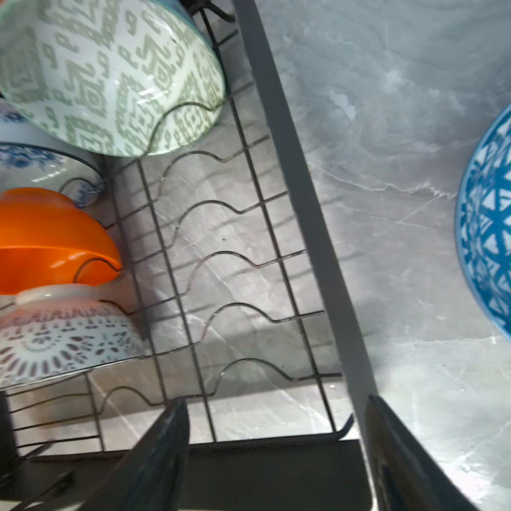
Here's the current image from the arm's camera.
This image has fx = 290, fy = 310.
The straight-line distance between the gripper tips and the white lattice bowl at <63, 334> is 16 cm.
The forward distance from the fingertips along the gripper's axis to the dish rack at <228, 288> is 12 cm.
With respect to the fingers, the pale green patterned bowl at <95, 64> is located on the left.
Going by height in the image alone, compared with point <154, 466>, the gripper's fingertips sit higher.
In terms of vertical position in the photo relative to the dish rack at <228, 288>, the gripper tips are further down.
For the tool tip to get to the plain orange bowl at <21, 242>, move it 16 cm to the left, 1 cm up and 11 cm forward.
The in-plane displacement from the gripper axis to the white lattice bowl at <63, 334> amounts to 13 cm to the left and 4 cm down.
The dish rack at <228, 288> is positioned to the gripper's left.
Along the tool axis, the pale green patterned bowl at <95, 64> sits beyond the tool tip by 16 cm.
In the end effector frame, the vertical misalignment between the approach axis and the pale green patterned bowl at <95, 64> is 10 cm up.
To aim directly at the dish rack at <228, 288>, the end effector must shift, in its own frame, down.
